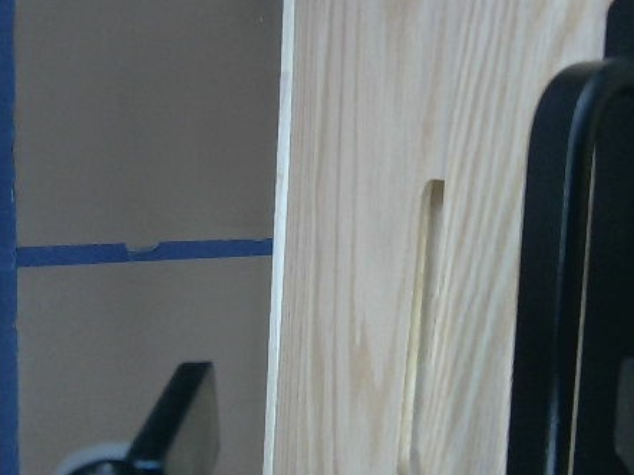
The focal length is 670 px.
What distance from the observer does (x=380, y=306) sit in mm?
271

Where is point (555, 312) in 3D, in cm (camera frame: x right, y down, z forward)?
(5.0, 1.6, 13.8)

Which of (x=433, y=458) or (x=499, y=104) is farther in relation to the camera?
(x=433, y=458)

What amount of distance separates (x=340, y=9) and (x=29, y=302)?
0.664 feet

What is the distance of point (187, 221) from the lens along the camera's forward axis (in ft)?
1.175

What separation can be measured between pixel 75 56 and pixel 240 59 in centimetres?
8.0

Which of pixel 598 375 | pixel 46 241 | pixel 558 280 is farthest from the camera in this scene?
pixel 46 241

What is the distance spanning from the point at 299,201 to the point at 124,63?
0.108 metres

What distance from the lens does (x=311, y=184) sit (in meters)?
0.331

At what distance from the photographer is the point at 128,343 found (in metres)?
0.359

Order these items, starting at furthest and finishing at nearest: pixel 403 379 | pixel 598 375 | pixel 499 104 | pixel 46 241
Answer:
1. pixel 46 241
2. pixel 403 379
3. pixel 499 104
4. pixel 598 375

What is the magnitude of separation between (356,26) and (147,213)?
14.4 centimetres

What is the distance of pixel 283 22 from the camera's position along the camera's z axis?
0.355m

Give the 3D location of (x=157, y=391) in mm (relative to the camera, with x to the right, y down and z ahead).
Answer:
(-86, 82, 371)

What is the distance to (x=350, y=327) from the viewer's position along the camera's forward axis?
0.976 feet

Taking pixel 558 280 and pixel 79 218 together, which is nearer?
pixel 558 280

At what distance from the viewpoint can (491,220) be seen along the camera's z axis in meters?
0.207

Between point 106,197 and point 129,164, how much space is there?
20 mm

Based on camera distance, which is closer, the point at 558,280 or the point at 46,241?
the point at 558,280

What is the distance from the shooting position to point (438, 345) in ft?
0.760

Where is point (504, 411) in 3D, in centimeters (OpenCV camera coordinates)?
(5.7, 5.3, 20.3)

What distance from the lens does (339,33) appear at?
30.0 centimetres

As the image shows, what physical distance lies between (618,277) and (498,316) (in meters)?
0.053
